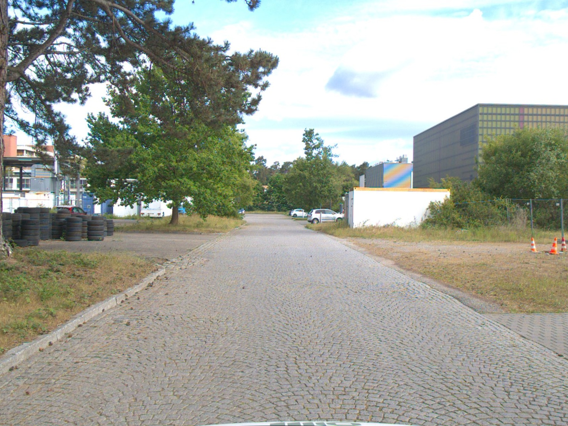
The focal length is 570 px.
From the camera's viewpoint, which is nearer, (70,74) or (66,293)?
(66,293)

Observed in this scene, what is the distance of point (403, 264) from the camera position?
16.3 metres

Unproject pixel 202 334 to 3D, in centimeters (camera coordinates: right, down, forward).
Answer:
(-101, 143, 711)

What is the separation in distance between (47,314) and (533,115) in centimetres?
5060

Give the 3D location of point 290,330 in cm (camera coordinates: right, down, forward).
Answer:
(9, 142, 726)

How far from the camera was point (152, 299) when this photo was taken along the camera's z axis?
979cm

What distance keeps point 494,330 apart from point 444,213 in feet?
94.6

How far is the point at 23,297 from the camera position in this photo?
8135 millimetres

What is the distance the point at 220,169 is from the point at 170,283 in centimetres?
2297

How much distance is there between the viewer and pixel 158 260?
1574cm

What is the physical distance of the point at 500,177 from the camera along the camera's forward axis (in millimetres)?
36493

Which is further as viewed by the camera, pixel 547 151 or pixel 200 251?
pixel 547 151

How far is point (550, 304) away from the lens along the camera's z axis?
388 inches

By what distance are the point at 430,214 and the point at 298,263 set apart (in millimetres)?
21627

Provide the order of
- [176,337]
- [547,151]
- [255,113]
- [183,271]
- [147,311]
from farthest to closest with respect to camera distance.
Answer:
[547,151], [255,113], [183,271], [147,311], [176,337]

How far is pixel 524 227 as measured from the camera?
3142cm

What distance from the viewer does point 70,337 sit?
6.92 metres

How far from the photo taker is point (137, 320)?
7.93m

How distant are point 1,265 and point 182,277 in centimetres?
369

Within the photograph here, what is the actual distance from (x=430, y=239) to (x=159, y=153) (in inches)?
633

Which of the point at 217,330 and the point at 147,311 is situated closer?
the point at 217,330

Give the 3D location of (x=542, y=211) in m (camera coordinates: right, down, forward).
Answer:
(15.96, -0.07, 35.31)

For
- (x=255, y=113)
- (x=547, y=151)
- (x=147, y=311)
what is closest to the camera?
(x=147, y=311)
